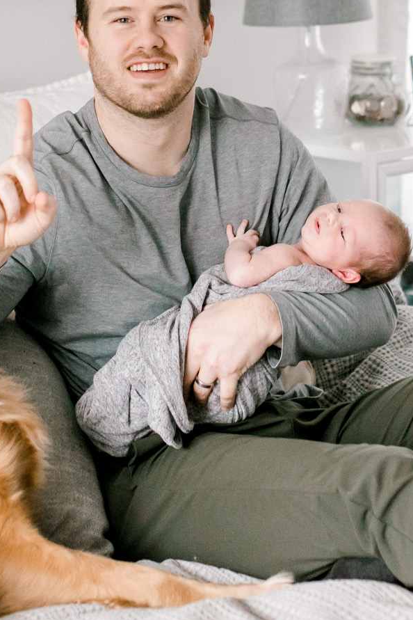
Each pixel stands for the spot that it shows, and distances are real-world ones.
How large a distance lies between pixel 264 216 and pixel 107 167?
0.27 meters

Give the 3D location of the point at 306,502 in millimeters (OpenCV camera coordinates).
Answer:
(114, 221, 1381)

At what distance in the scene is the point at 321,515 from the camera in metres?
1.37

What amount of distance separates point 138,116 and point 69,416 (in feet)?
1.46

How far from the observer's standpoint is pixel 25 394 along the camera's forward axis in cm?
146

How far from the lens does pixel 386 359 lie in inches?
77.0

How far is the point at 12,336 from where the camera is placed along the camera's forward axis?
1.64 meters

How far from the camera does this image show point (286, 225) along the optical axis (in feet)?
6.02

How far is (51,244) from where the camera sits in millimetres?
1646

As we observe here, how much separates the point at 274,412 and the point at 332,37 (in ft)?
6.46

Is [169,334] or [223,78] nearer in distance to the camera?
[169,334]

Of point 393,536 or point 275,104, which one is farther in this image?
point 275,104

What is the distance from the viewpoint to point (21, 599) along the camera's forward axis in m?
1.30

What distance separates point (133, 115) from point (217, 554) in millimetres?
632

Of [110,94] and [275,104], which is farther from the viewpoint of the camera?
[275,104]

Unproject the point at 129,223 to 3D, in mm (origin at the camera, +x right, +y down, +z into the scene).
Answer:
(-114, -128, 1700)

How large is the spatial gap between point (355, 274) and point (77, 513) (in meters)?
0.54

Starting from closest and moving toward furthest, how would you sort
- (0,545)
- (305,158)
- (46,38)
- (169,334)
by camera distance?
(0,545) < (169,334) < (305,158) < (46,38)

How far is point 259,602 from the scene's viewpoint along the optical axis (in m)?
1.26

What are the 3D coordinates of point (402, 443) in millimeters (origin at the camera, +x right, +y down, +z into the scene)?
(271, 183, 1657)

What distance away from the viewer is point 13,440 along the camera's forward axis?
1.35 metres

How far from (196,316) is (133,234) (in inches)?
7.9

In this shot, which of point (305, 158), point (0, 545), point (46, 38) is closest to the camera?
point (0, 545)
